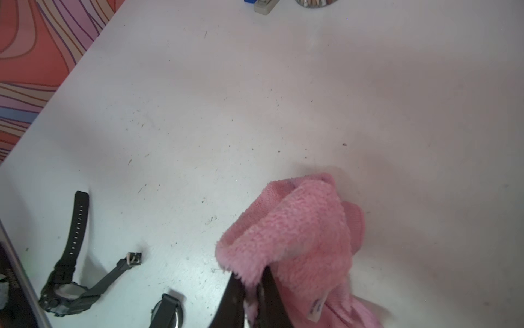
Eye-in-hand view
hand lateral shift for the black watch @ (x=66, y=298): Left 238 mm.
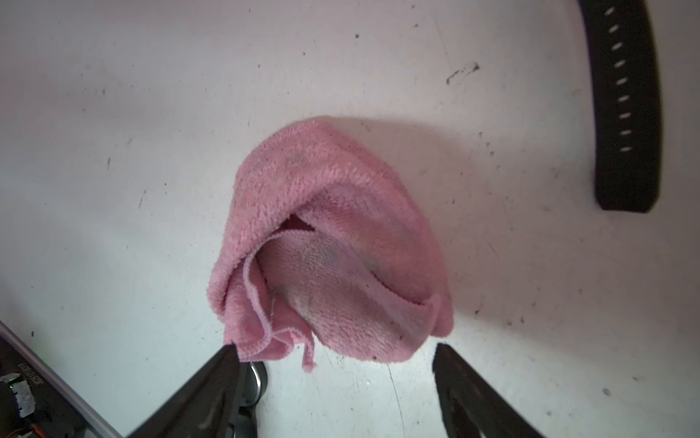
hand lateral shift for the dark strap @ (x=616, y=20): Right 119 mm.
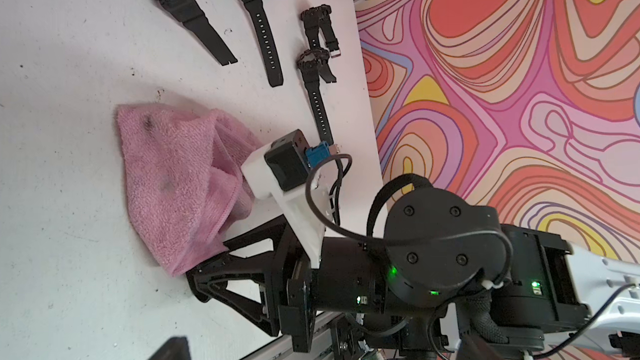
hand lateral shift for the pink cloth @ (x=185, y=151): Left 110 mm.
